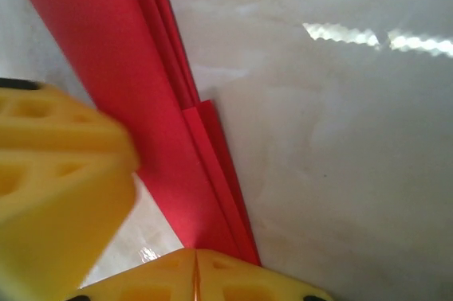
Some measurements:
lateral offset of the paper plane seen at (x=142, y=93) from the gripper fingers?
left 0.6 inches

Would moving the gripper 0.8 inches in its pointing direction leave it still before the paper plane seen at (x=142, y=93)?
no

Please report the up or down distance, in the wrist camera image, between the gripper's pointing line and the paper plane seen at (x=142, y=93).
up 1.9 inches

